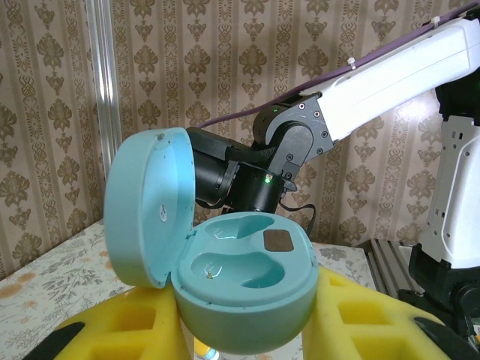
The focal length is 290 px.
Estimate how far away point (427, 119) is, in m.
0.652
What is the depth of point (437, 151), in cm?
66.4
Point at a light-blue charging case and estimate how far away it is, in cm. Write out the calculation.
Pixel: (245, 295)
Edge pixels: (110, 169), (300, 328)
Size in the image = √((300 - 110)² + (328 - 169)²) = 248 px
True size ≈ 5.8 cm
Distance from the camera = focal length · true size / size in the image = 290 · 5.8 / 248 = 6.8 cm
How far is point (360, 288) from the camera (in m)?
0.074
